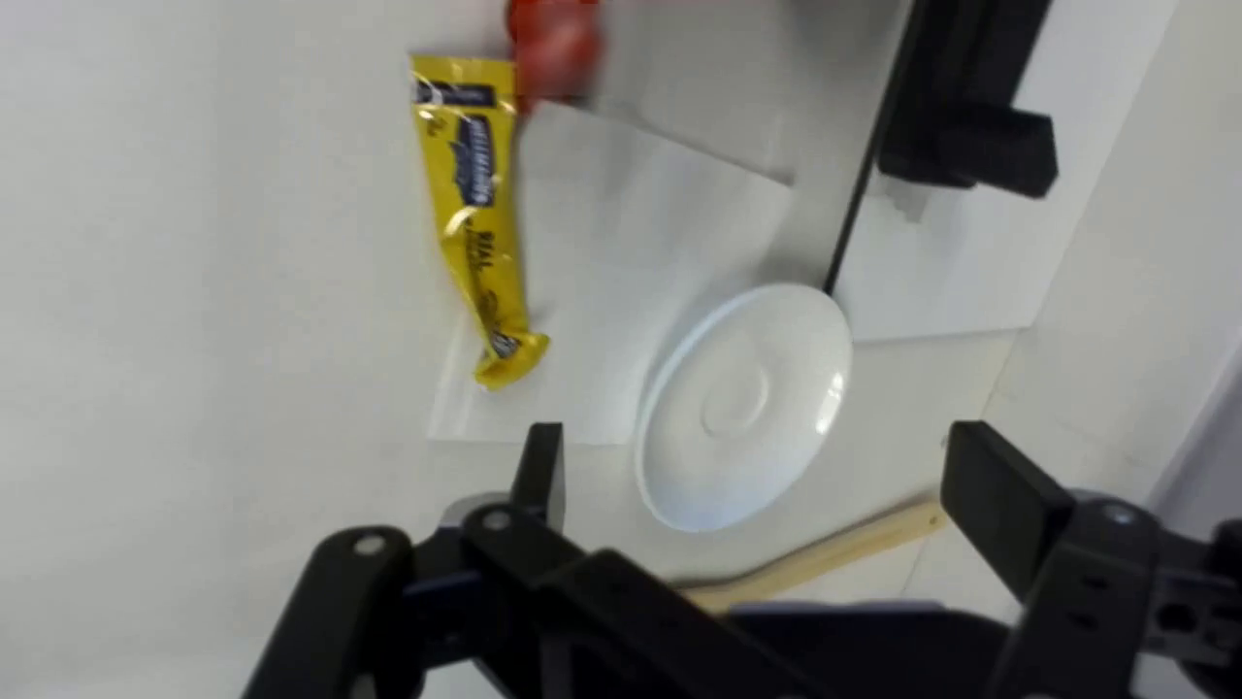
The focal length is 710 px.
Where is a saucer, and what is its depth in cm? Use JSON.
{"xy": [744, 407], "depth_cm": 33.1}
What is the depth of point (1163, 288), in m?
0.389
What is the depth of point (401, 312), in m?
0.220
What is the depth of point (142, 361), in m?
0.187
